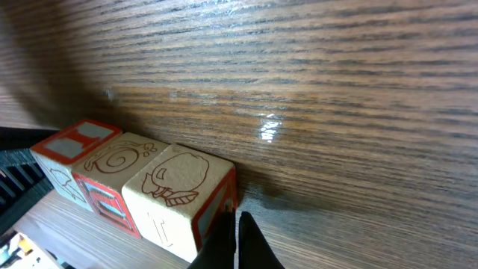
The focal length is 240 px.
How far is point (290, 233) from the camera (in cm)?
10.1
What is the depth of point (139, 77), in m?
0.09
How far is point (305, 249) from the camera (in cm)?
10.2
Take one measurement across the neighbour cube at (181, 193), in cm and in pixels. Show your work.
Physical size ≈ 4.0 cm
Opposite edges: (146, 237), (213, 156)
Apparent size = √((213 - 146)² + (237 - 156)²) = 105 px
